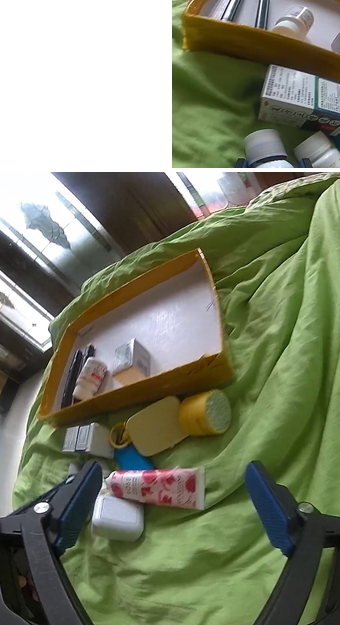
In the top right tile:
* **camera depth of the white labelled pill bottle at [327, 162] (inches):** 4.3
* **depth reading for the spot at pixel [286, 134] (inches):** 5.5
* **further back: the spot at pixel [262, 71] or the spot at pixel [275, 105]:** spot at pixel [262, 71]
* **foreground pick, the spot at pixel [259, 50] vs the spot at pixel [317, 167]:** spot at pixel [317, 167]
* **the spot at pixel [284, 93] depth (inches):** 4.9
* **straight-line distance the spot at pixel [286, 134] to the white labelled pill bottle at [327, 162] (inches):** 1.7
